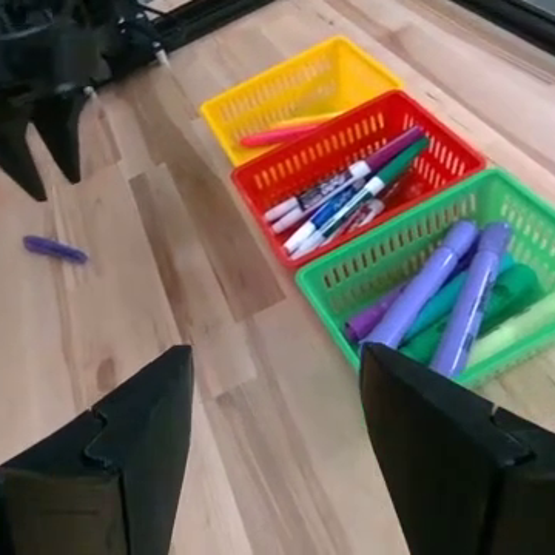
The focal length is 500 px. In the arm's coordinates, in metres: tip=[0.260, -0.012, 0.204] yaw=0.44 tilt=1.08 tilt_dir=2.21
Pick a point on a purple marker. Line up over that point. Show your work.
Purple marker: at (460, 336)
Spot straight below the gripper: (390, 551)
Offset right in the picture ~ 0.062 m
Offset up in the picture ~ 0.101 m
Picture right, in the arm's axes = (cos(yaw), sin(yaw)) = (cos(0.44), sin(0.44)) = (0.905, 0.426)
Picture up, in the arm's axes = (-sin(yaw), cos(yaw)) = (-0.426, 0.905)
Move = offset right * picture right + offset up * picture up = 0.062 * (0.905, 0.426) + 0.101 * (-0.426, 0.905) = (0.013, 0.118) m
Goal = tip + move = (0.260, -0.012) + (0.013, 0.118) = (0.273, 0.106) m
Length of the move = sqrt(0.013**2 + 0.118**2) = 0.119 m
Lined up before moving (within 0.02 m)? 0.119 >= 0.02, so no
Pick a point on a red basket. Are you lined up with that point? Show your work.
Red basket: at (346, 139)
Spot straight below the gripper: (390, 551)
Offset right in the picture ~ 0.024 m (as if seen from straight overhead; perspective puts the point's pixel left of the landing spot)
Offset up in the picture ~ 0.292 m
Picture right, in the arm's axes = (cos(yaw), sin(yaw)) = (cos(0.44), sin(0.44)) = (0.905, 0.426)
Picture up, in the arm's axes = (-sin(yaw), cos(yaw)) = (-0.426, 0.905)
Move = offset right * picture right + offset up * picture up = 0.024 * (0.905, 0.426) + 0.292 * (-0.426, 0.905) = (-0.103, 0.274) m
Goal = tip + move = (0.260, -0.012) + (-0.103, 0.274) = (0.157, 0.262) m
Length of the move = sqrt((-0.103)**2 + 0.274**2) = 0.293 m
Lined up (within 0.02 m)? 0.293 >= 0.02, so no
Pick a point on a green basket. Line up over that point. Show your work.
Green basket: at (350, 276)
Spot straight below the gripper: (390, 551)
Offset right in the picture ~ 0.007 m (as if seen from straight overhead; perspective puts the point's pixel left of the landing spot)
Offset up in the picture ~ 0.159 m
Picture right, in the arm's axes = (cos(yaw), sin(yaw)) = (cos(0.44), sin(0.44)) = (0.905, 0.426)
Picture up, in the arm's axes = (-sin(yaw), cos(yaw)) = (-0.426, 0.905)
Move = offset right * picture right + offset up * picture up = 0.007 * (0.905, 0.426) + 0.159 * (-0.426, 0.905) = (-0.061, 0.147) m
Goal = tip + move = (0.260, -0.012) + (-0.061, 0.147) = (0.199, 0.135) m
Length of the move = sqrt((-0.061)**2 + 0.147**2) = 0.159 m
Lined up before moving (within 0.02 m)? 0.159 >= 0.02, so no
